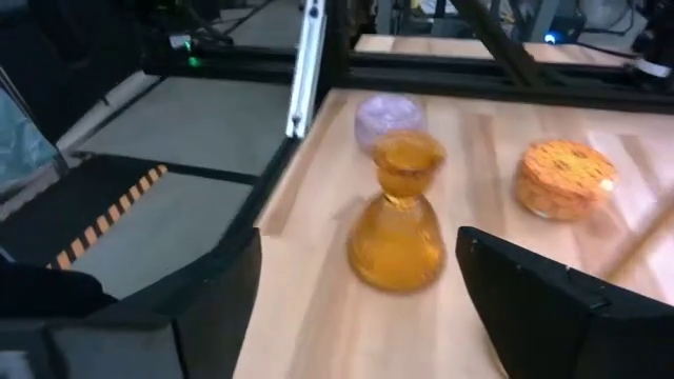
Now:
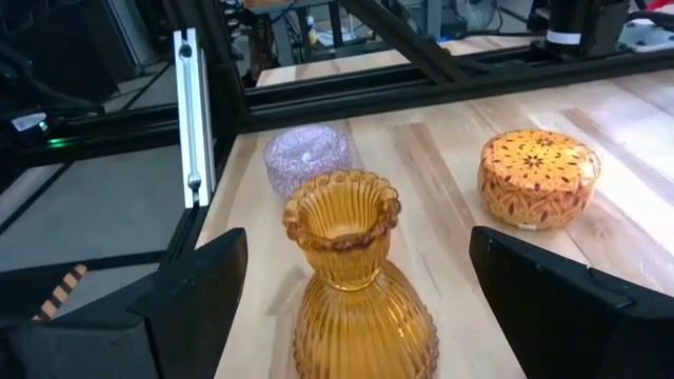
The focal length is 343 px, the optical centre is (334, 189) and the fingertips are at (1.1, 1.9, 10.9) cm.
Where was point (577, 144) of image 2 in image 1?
[606, 163]
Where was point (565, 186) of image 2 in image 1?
[579, 191]
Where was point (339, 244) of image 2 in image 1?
[403, 171]
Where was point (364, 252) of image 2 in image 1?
[414, 180]
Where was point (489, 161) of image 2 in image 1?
[527, 158]
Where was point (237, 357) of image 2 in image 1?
[309, 238]
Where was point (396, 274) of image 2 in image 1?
[430, 212]
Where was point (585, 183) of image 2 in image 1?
[598, 194]
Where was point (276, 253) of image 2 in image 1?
[346, 182]
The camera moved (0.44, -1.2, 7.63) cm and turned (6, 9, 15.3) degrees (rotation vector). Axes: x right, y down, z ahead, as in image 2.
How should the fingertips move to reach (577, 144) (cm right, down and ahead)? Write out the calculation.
Same point in image 1: (606, 163)
Lens distortion: small
Without the rotation = (606, 163) rotated by (-6, -9, -15.3) degrees = (516, 143)
Shift in x = 516 - 577 = -61 px
Pixels from centre = 516 - 334 = 182 px
Depth = (focal length * move right - pixels from centre * move ahead) / shift = (343 * 0.44 - 182 * 7.63) / (-61) = (150.92 - 1388.66) / (-61) = -1237.74 / (-61) = 20.3 cm
Right of the camera ≈ 14.6 cm
Down from the camera ≈ -2.7 cm
Offset = (right, down, depth) - fingertips = (14.6, -2.7, 20.3) - (1.1, 1.9, 10.9) = (13.5, -4.6, 9.4) cm
Would the fingertips close on that exact spot? no
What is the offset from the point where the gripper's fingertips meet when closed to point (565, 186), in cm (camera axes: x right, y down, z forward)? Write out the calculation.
Same point in image 1: (579, 191)
Lens distortion: small
Without the rotation = (579, 191) rotated by (-6, -9, -15.3) degrees = (503, 173)
Shift in x = 503 - 565 = -62 px
Pixels from centre = 503 - 334 = 169 px
Depth = (focal length * move right - pixels from centre * move ahead) / shift = (343 * 0.44 - 169 * 7.63) / (-62) = (150.92 - 1289.47) / (-62) = -1138.55 / (-62) = 18.4 cm
Right of the camera = (x - centre x) * depth / focal length = (565 - 334) * 18.4 / 343 = 12.4 cm
Down from the camera = (y - centre y) * depth / focal length = (186 - 189) * 18.4 / 343 = -0.2 cm
Offset = (right, down, depth) - fingertips = (12.4, -0.2, 18.4) - (1.1, 1.9, 10.9) = (11.3, -2.1, 7.5) cm
Would the fingertips close on that exact spot? no
